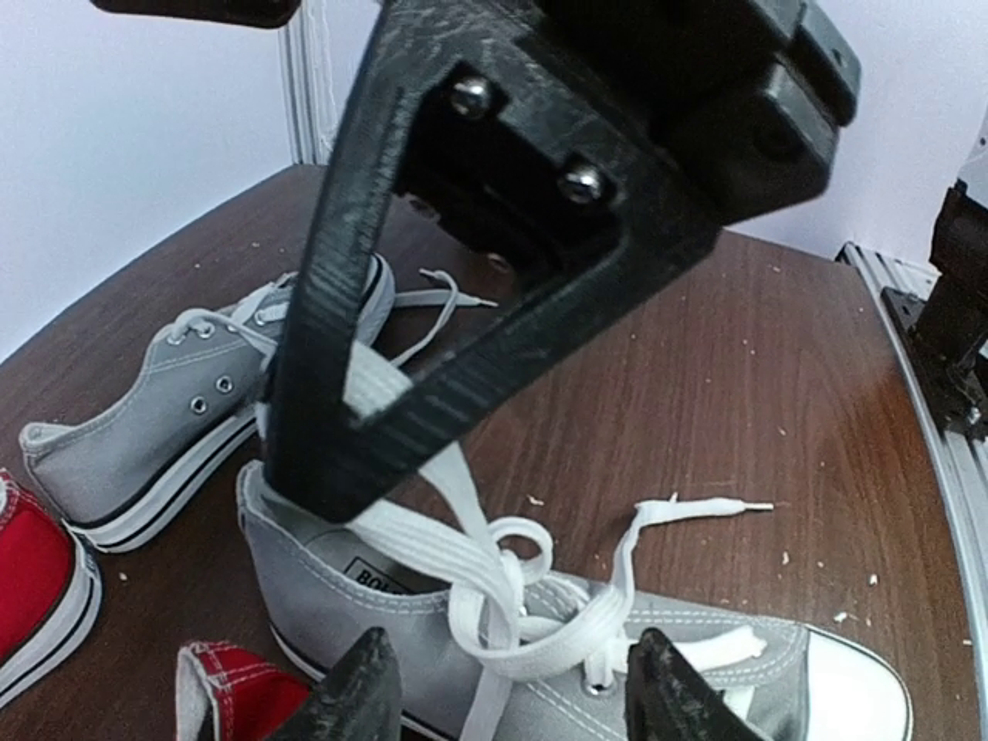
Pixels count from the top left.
### With one ping from a sonar on the camera, would it pick up the echo off the red sneaker at (224,683) before the one off the grey shoe at (121,471)?
yes

### From the wrist camera's view, if the gripper slides right, is it moving toward or away from the grey shoe at (121,471)?
away from

